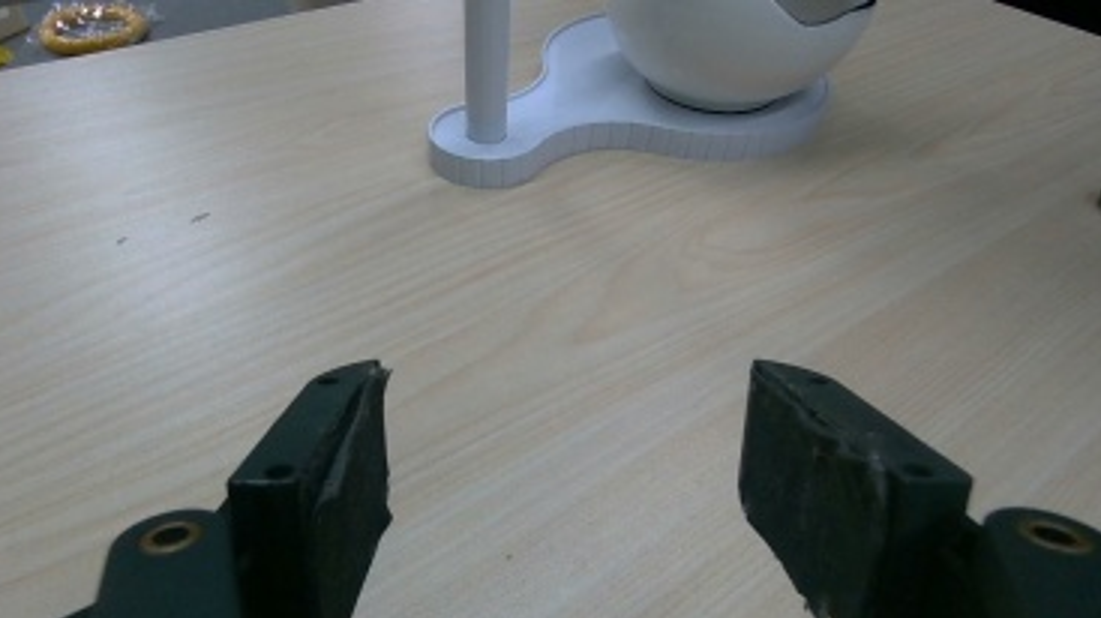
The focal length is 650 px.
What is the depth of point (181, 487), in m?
0.199
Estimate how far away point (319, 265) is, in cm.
27.1
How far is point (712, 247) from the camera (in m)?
0.290
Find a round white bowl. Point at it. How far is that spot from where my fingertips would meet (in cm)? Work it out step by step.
Where the fingertips would meet: pixel (568, 403), depth ≈ 11.4 cm
Round white bowl: pixel (721, 52), depth ≈ 30.0 cm
Forward = object depth − fingertip depth = 30.0 − 11.4 = 18.6 cm
Right of the fingertips ≈ 8.7 cm
Down from the fingertips ≈ -15.0 cm
Straight-line distance = √(forward² + right² + down²) = √(18.6² + 8.7² + (-15.0)²) = 25.4 cm
